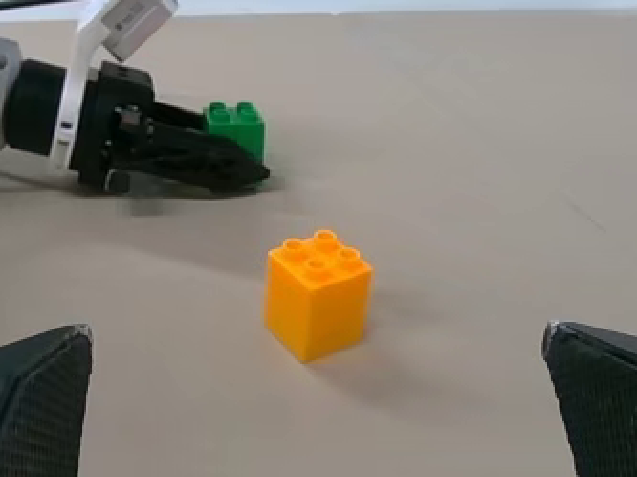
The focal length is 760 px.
[request] Edge to edge, how wide is the yellow cube at x=318, y=286? A rough figure will do. Don't use digits.
[reply] four centimetres
[request] how far between the green cube at x=241, y=123 and the yellow cube at x=318, y=286
A rough figure will do. Don't use digits.
[reply] fifteen centimetres
[request] Compare the yellow cube at x=318, y=286 with the green cube at x=241, y=123: which one is closer to the camera?
[reply] the yellow cube
